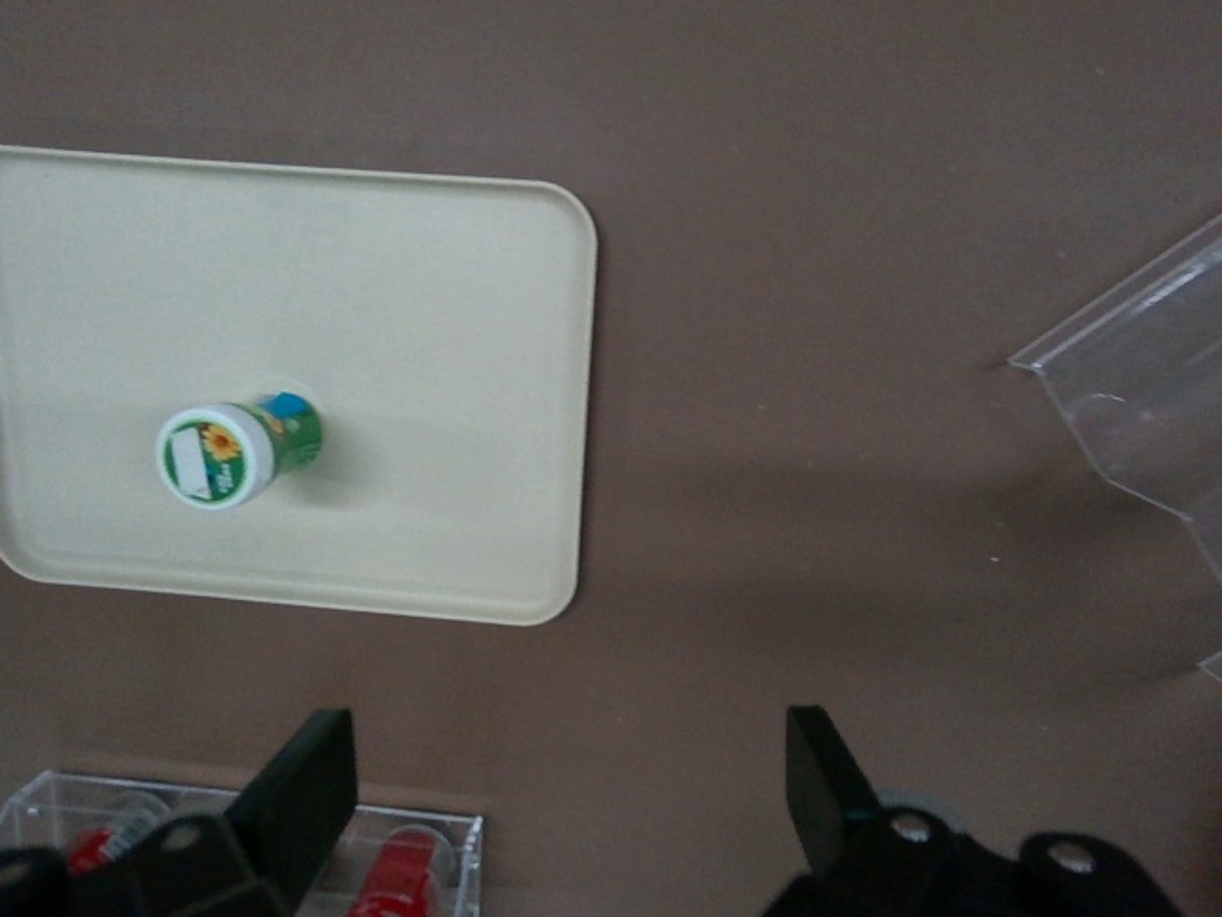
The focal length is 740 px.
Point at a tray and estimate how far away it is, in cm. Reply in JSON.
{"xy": [440, 344], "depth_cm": 44.0}
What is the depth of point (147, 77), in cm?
41.5
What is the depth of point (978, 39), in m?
0.390
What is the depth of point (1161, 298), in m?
0.415
